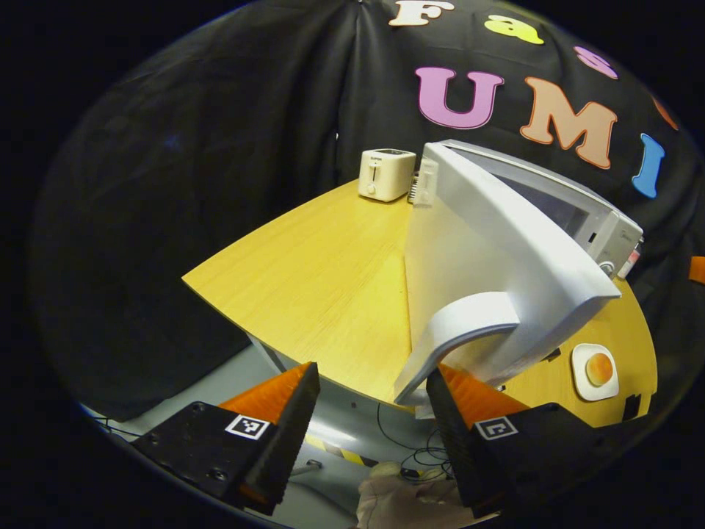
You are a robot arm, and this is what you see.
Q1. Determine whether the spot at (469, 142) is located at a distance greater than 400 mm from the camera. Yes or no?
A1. yes

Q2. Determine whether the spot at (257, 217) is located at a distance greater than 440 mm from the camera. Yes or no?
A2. yes

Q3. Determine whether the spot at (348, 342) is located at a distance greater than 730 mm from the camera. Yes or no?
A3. no

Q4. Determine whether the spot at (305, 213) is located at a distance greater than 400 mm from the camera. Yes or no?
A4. yes

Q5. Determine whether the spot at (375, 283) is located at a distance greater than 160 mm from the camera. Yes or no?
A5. yes

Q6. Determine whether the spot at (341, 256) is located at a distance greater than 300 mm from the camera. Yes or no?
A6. yes

